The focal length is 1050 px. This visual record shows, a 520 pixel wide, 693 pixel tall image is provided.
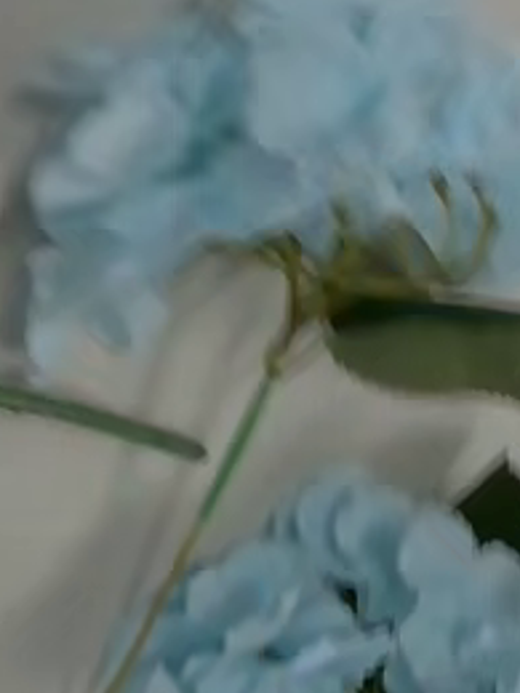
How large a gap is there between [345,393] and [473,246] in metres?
0.093

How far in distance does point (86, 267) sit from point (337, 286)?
74 mm

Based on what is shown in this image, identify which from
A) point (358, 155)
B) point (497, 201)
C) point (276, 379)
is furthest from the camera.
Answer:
point (276, 379)

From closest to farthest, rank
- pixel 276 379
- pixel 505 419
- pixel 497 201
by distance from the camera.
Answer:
pixel 497 201 < pixel 276 379 < pixel 505 419

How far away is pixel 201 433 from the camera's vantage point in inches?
12.83

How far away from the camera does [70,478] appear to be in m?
0.300

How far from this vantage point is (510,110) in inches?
9.98

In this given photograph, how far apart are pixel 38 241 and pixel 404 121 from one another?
0.319 feet

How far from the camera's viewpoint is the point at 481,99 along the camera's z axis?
0.248 metres

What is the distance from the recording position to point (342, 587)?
0.346 m

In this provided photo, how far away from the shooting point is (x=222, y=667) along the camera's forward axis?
319 millimetres

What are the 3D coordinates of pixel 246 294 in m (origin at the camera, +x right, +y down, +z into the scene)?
(-0.004, -0.015, 0.319)

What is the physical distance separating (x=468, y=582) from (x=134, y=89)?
20.1 centimetres

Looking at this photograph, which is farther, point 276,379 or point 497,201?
point 276,379

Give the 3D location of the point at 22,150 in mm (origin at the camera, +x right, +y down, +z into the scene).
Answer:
(-59, -48, 259)

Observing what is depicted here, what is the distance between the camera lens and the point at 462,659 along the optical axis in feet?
1.128

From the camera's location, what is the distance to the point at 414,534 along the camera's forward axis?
35.8cm

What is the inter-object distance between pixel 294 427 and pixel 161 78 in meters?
0.141

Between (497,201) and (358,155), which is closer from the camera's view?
(358,155)

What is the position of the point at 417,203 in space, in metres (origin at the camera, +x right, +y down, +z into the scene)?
(0.039, -0.035, 0.264)

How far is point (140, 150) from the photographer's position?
24.9cm

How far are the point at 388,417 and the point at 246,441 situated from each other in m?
0.064

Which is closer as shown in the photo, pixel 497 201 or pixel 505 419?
pixel 497 201
